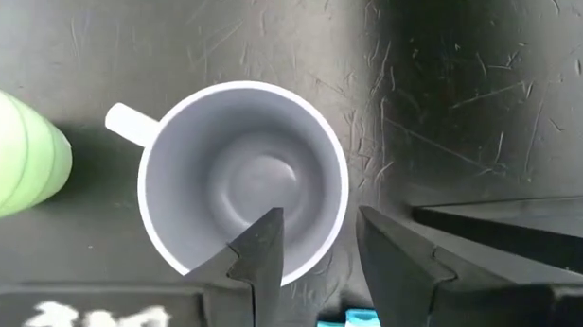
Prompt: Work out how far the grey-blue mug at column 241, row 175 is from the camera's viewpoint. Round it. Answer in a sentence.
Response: I'd say 8 in.

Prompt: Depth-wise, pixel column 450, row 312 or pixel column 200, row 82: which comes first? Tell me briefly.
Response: Closer: pixel column 450, row 312

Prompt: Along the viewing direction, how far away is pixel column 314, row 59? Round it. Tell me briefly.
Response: Estimated at 9 in.

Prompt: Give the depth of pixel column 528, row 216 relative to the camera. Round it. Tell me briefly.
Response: Estimated at 8 in.

